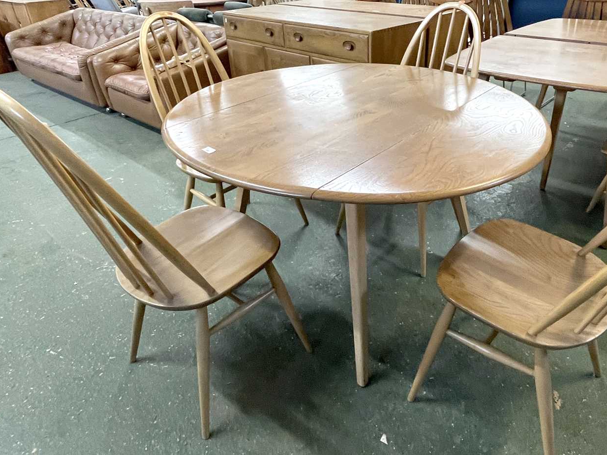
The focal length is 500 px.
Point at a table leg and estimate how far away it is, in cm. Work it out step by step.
Position in the image: (358, 288)
Edge pixels: (354, 204), (363, 386)
Apparent size = √((363 − 354)² + (386 − 204)²) = 182 px
True size ≈ 52.7 cm
Distance from the camera = focal length × true size / apparent size = 500 × 52.7 / 182 = 144.8 cm
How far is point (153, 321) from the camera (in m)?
1.78
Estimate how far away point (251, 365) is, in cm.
162.9
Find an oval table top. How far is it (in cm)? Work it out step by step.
Position in the image: (359, 135)
Edge pixels: (162, 129), (548, 137)
Apparent size = √((548 − 162)² + (137 − 129)²) = 386 px
True size ≈ 105.9 cm
Distance from the camera = focal length × true size / apparent size = 500 × 105.9 / 386 = 137.2 cm
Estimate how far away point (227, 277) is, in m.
1.34
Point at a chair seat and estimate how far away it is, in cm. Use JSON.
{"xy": [520, 282], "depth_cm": 129.9}
